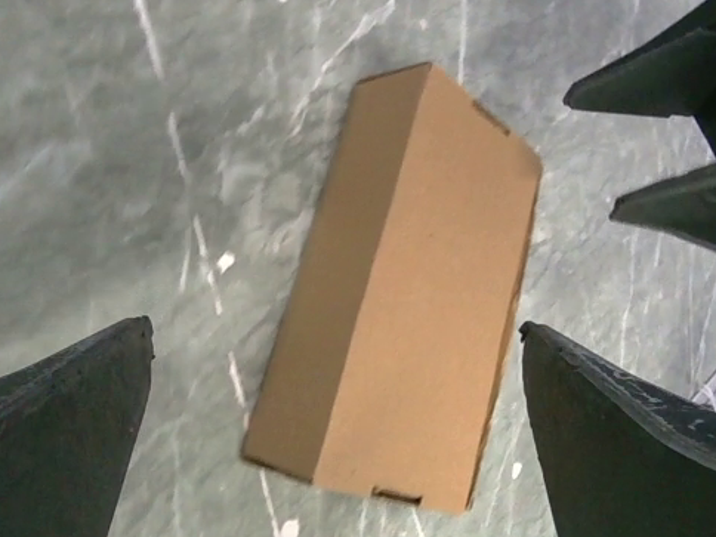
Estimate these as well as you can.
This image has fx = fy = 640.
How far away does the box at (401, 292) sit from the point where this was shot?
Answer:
26.0 cm
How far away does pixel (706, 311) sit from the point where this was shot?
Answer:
62.2 cm
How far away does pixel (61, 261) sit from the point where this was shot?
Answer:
22.2 cm
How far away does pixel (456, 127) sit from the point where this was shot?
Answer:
28.5 cm
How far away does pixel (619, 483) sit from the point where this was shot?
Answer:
9.4 cm
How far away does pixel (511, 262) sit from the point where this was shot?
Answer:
31.1 cm
